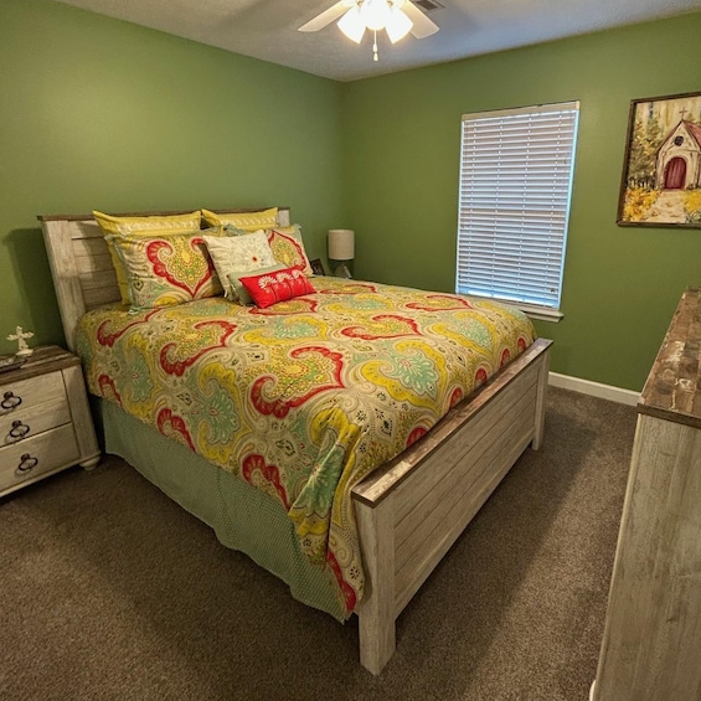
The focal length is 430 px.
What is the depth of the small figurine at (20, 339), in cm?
214.8
